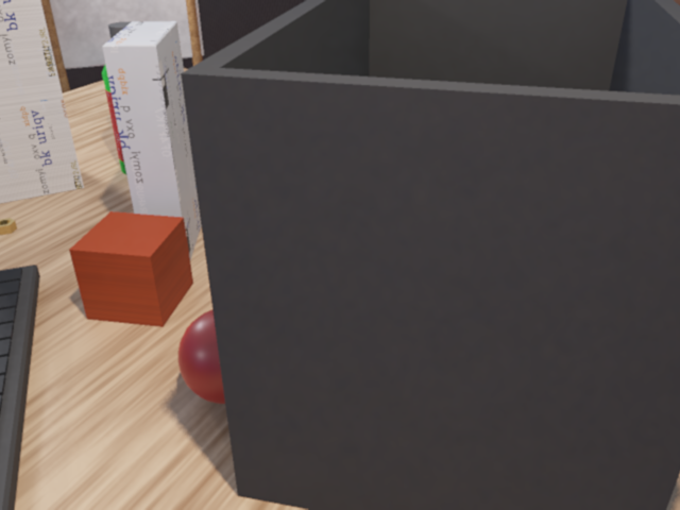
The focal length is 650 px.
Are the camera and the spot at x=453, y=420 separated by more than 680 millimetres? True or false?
false
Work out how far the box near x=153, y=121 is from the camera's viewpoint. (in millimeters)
476
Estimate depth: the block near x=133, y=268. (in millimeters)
444
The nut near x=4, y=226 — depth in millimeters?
587
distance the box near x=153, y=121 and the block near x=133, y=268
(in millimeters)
111
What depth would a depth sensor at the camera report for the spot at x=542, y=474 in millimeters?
281
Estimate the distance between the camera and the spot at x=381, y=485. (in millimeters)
309
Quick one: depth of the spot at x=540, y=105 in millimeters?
203
